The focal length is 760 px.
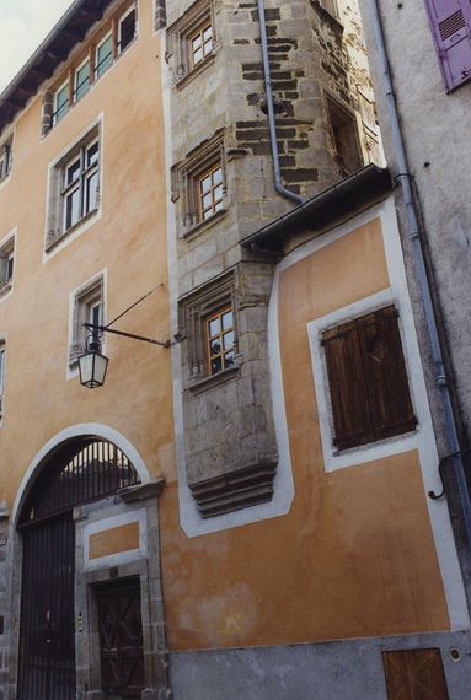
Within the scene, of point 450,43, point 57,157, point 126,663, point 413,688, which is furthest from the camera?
point 57,157

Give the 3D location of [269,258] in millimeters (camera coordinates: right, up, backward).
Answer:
(439, 1171, -9643)

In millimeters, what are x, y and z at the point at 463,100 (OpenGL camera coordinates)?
(2378, 2618, -7911)

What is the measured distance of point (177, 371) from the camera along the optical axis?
10327 mm

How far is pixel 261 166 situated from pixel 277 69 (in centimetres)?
175

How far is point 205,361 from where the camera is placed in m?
10.0

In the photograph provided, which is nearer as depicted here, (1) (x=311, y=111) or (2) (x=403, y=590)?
(2) (x=403, y=590)

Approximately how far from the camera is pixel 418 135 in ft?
27.0

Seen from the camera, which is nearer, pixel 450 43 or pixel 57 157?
pixel 450 43

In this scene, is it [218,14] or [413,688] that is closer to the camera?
[413,688]

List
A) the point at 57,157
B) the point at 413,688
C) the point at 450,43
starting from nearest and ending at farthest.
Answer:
the point at 413,688, the point at 450,43, the point at 57,157

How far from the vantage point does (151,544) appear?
32.9 ft

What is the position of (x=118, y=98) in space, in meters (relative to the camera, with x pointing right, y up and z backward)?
(-2.15, 4.63, -13.80)

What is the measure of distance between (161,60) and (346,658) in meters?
9.79

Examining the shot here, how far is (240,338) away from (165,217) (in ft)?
10.0

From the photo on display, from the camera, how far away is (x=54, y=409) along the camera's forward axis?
1291 cm

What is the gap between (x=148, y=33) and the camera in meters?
13.3

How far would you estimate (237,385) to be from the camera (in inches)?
363

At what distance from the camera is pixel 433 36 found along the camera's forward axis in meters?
8.40

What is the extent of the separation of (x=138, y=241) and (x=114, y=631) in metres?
5.86

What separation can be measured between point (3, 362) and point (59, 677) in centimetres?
663

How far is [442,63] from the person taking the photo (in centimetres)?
820

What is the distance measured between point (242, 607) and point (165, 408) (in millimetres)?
2960
